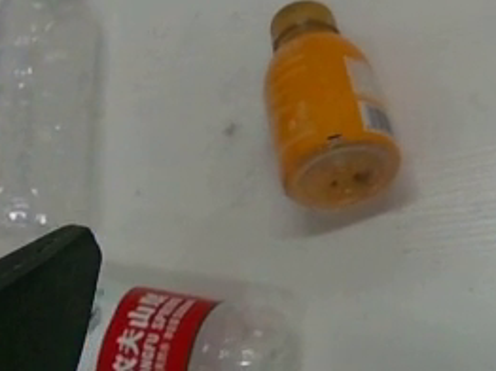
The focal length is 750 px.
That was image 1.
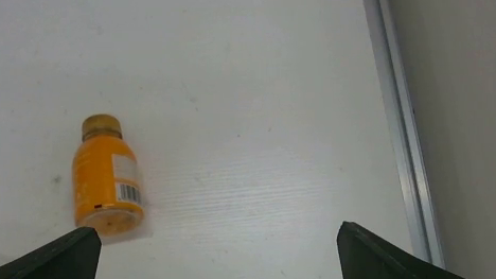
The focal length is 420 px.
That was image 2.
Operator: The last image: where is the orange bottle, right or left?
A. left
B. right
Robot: A
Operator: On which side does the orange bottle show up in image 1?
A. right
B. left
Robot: A
